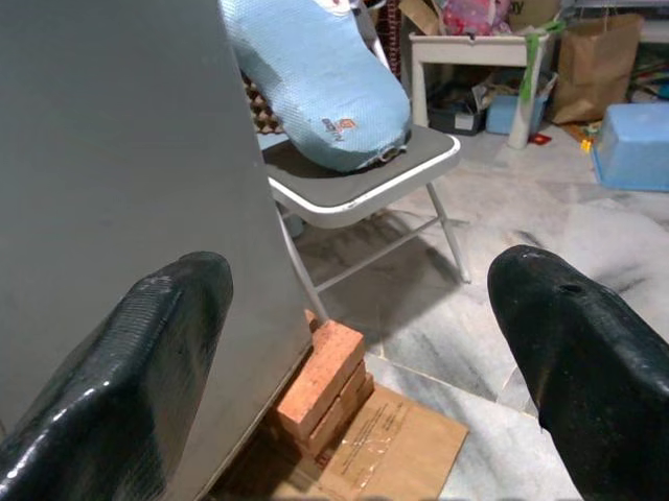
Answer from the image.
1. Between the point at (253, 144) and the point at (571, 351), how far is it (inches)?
19.2 inches
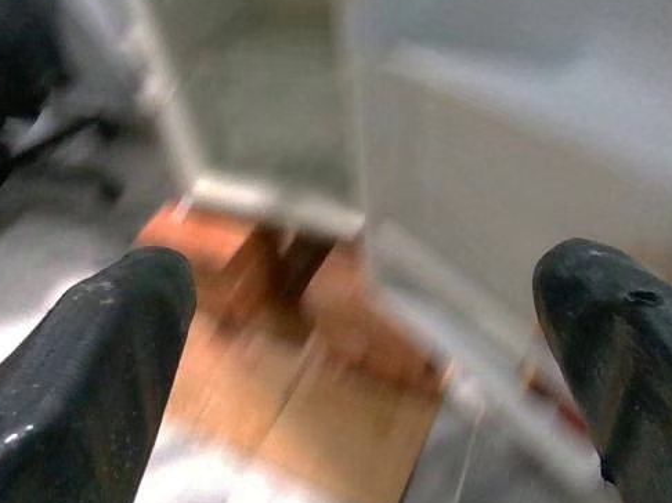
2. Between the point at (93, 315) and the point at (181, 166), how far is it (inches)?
36.8 inches
